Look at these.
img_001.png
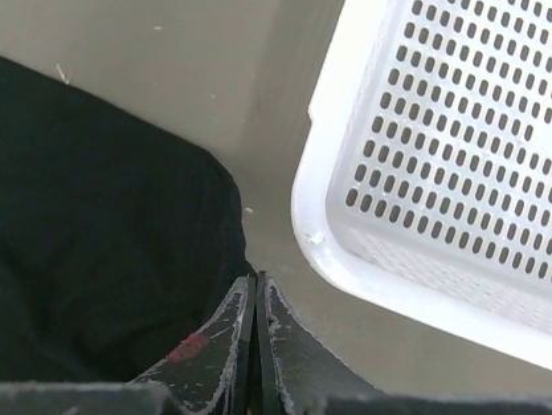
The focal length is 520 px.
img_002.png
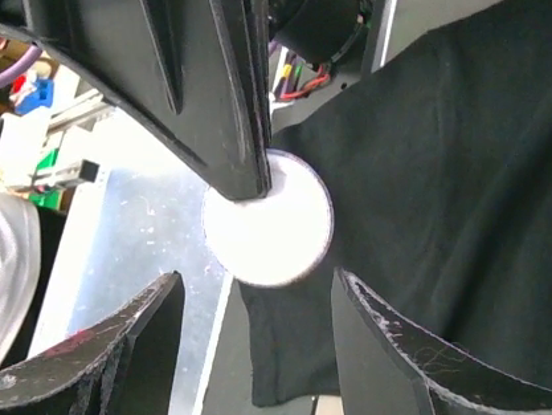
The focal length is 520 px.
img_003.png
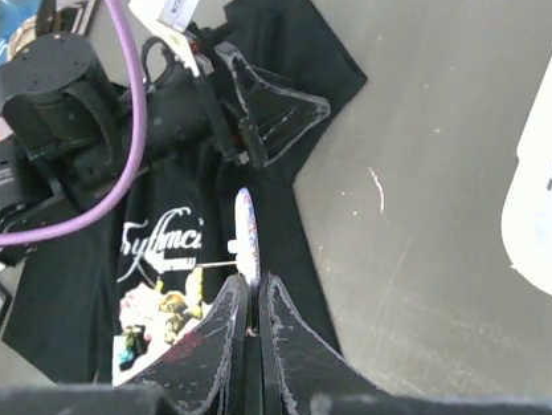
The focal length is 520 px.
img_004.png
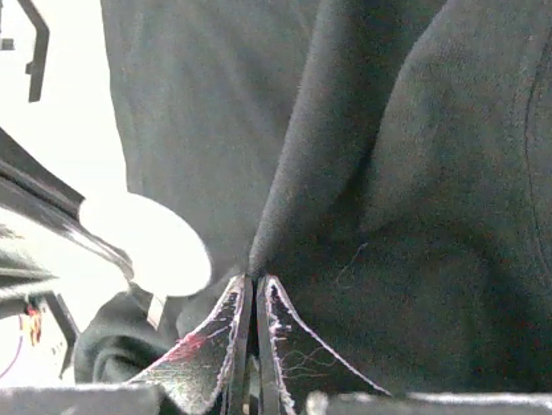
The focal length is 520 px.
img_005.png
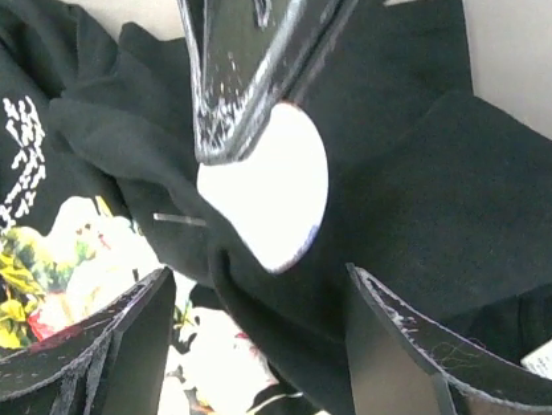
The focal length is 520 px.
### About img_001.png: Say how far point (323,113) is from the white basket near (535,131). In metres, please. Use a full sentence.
The vector from point (323,113) to the white basket near (535,131) has a length of 0.191 m.

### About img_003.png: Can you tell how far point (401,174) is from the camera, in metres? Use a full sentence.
The distance from the camera to point (401,174) is 0.418 m.

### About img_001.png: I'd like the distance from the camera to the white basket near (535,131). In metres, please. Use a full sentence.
The camera sees the white basket near (535,131) at a depth of 0.331 m.

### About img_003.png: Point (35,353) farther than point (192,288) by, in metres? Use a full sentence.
Point (35,353) is more remote from the camera than point (192,288) by 0.125 m.

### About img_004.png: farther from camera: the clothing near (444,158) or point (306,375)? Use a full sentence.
Of the pair the clothing near (444,158) and point (306,375), the one farther out is the clothing near (444,158).

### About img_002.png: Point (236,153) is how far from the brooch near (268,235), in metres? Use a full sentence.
Measured point to point, the brooch near (268,235) and point (236,153) are 0.027 m apart.

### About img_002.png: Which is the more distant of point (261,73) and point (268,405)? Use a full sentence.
Seen from the camera, of point (261,73) and point (268,405) the further one is point (268,405).

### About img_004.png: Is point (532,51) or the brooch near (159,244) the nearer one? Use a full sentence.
Comparing point (532,51) and the brooch near (159,244), the smaller distance from the camera belongs to point (532,51).

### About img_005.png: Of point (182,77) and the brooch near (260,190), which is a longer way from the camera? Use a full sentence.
From the camera's viewpoint, the farther of point (182,77) and the brooch near (260,190) is point (182,77).

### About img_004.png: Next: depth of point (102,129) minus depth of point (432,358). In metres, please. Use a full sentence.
Point (102,129) sits deeper in the scene than point (432,358), by 0.170 m.

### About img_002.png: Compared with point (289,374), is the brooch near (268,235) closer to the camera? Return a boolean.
True

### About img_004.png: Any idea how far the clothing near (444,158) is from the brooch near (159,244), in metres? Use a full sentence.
The segment joining the clothing near (444,158) and the brooch near (159,244) has a length of 0.090 m.

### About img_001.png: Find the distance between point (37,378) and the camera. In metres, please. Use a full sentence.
Point (37,378) lies at roughly 0.278 m from the camera.

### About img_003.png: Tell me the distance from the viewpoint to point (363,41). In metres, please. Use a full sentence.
The estimated depth of point (363,41) from the camera is 0.462 m.

